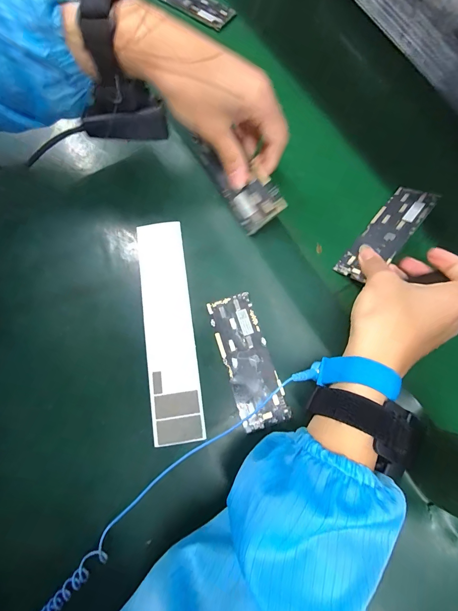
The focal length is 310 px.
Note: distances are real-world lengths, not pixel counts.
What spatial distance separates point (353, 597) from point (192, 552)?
3.81 inches

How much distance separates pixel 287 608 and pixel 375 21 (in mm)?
613

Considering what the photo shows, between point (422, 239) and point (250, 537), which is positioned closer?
point (250, 537)

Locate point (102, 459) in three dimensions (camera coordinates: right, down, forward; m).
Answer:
(-0.122, 0.147, 0.301)

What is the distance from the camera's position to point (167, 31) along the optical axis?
22.7cm

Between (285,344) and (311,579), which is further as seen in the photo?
(285,344)

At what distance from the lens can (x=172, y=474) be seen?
0.284m

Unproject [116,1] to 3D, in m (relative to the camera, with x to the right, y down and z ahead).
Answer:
(-0.081, -0.220, 0.214)

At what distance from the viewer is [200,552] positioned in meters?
0.202

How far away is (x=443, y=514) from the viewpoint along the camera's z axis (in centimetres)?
26.0

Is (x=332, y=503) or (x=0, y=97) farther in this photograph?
(x=0, y=97)

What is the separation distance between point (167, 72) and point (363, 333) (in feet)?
0.836

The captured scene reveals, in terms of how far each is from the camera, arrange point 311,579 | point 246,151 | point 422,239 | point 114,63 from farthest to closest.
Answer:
point 422,239 → point 246,151 → point 114,63 → point 311,579

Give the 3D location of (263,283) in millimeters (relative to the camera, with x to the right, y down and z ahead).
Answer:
(35, -24, 314)

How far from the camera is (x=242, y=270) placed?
1.034 ft

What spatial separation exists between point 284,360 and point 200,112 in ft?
0.758

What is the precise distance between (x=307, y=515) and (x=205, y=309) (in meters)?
0.186

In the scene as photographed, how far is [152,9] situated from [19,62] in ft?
0.348

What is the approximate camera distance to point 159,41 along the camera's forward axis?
228 millimetres

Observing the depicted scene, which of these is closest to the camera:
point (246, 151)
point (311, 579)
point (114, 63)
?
point (311, 579)

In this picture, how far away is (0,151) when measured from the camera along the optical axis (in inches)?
14.16

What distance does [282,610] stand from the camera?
0.162 meters

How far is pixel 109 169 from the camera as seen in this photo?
1.154 ft
